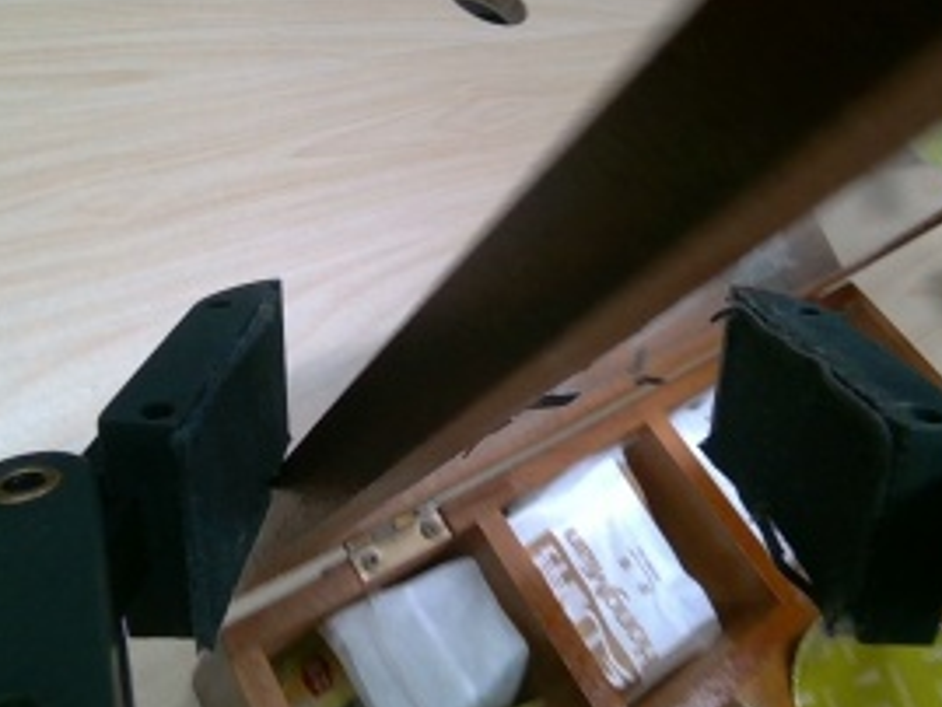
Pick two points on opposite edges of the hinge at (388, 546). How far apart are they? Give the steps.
Real span ≈ 2.2 cm
Edges: (356, 562), (444, 519)
Span in pixels = sqrt((444 - 356)^2 + (562 - 519)^2) = 98 px
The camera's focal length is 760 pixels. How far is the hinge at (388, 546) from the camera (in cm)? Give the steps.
Distance from the camera = focal length * real span / span in pixels = 760 * 2.2 / 98 = 17.1 cm
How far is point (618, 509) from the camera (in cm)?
20.9
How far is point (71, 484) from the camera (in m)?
0.064
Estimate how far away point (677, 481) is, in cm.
20.9
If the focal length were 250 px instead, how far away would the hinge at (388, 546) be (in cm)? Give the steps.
Distance from the camera = focal length * real span / span in pixels = 250 * 2.2 / 98 = 5.6 cm
